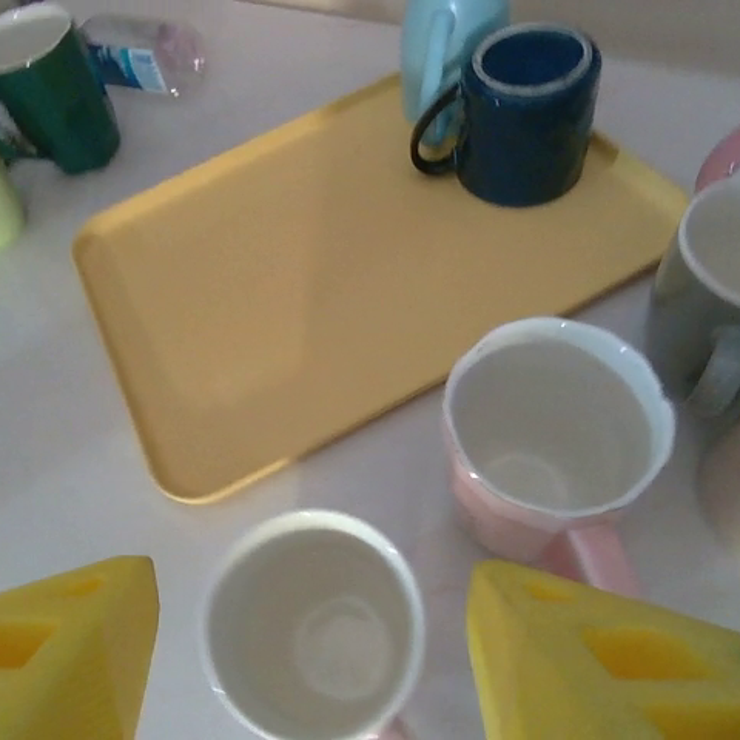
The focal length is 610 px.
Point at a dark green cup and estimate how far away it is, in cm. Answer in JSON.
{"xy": [45, 108], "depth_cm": 46.2}
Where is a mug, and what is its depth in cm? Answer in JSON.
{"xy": [528, 88], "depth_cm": 35.8}
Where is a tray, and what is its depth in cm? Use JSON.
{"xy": [298, 284], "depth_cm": 42.4}
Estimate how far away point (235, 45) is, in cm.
59.3
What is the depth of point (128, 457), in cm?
38.1
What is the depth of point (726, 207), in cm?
28.0
